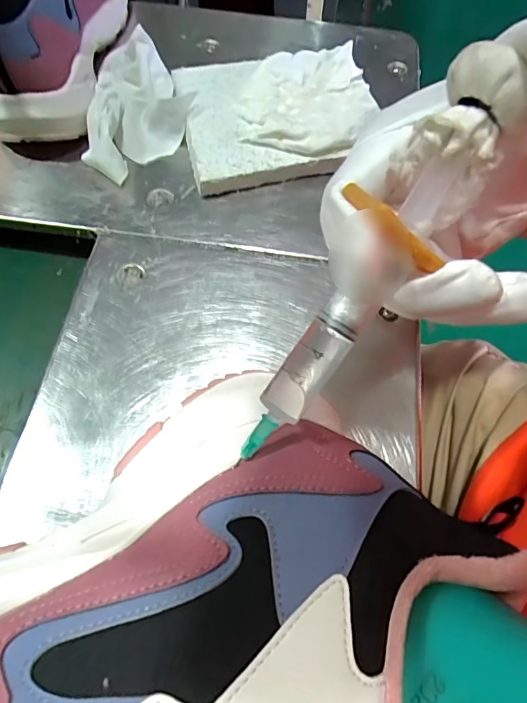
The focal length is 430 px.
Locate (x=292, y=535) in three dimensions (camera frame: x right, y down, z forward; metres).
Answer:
(0.009, 0.057, 0.135)

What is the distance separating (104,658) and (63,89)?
372 millimetres

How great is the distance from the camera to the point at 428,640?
0.410 feet

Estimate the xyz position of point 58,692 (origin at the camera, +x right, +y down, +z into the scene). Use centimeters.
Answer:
(-5.0, 8.4, 10.6)

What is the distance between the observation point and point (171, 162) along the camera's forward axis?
0.35m

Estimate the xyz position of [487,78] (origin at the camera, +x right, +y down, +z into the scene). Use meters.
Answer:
(0.065, -0.080, 0.127)

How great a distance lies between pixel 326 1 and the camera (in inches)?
48.91

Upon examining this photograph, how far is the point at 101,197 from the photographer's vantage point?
332 mm

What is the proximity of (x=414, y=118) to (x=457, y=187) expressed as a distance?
3.7cm

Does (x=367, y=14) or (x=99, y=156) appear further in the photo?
(x=367, y=14)

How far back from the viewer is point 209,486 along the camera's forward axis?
0.15 metres

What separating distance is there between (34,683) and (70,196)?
0.31m

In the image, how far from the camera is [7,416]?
0.29m

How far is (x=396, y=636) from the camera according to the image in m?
0.12

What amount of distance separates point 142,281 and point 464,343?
38.8 cm

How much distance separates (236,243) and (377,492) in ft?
0.72

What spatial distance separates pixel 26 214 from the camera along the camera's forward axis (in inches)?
12.74

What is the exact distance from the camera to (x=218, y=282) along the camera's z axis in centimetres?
30.1

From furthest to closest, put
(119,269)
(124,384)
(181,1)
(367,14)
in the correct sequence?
(367,14)
(181,1)
(119,269)
(124,384)

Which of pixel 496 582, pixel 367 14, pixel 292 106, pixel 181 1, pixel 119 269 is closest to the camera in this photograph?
pixel 496 582

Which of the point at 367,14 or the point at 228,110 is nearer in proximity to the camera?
the point at 228,110

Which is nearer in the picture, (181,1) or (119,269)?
(119,269)
